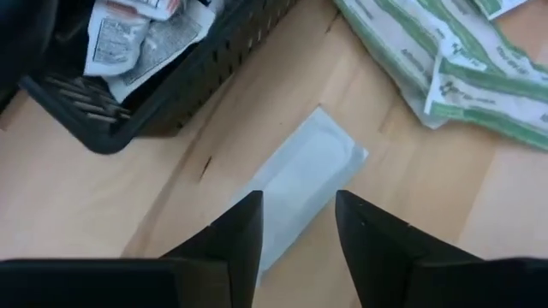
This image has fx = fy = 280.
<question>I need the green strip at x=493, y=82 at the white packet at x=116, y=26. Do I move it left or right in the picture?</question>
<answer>left</answer>
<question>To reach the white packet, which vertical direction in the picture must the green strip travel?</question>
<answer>up</answer>
